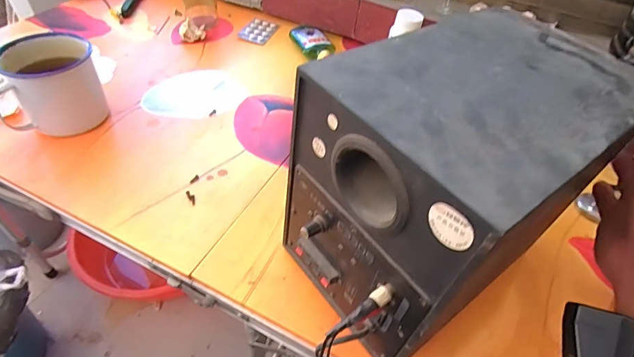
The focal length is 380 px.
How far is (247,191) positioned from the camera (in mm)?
468

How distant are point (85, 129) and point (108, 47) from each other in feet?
0.642

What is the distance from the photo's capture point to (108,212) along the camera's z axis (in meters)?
0.433

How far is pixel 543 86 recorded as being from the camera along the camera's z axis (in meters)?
0.275

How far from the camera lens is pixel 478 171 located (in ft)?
0.675

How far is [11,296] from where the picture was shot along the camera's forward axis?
66.3 centimetres

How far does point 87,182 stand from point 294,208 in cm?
27.6

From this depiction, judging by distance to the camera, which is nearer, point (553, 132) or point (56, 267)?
point (553, 132)

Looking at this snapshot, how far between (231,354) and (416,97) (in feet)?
2.553

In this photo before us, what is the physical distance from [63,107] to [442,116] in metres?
0.472

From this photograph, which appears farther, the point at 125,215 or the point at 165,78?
the point at 165,78

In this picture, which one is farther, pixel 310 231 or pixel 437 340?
pixel 437 340

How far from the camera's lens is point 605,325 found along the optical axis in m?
0.224

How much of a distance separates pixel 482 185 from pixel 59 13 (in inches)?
34.30

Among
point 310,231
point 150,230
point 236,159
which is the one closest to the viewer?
point 310,231

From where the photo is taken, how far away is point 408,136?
220 mm

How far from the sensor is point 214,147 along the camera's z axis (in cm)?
51.5

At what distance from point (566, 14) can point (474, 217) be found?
0.636 m

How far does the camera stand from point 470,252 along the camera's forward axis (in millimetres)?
202

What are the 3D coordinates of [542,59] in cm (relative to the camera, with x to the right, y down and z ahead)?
(17.7, -9.3, 30.1)

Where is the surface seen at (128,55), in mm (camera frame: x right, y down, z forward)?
(-312, -204, 636)

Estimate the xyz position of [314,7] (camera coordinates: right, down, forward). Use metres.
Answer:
(-0.004, -0.314, 0.706)

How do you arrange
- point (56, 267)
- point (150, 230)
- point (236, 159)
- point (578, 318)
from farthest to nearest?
point (56, 267) > point (236, 159) > point (150, 230) > point (578, 318)
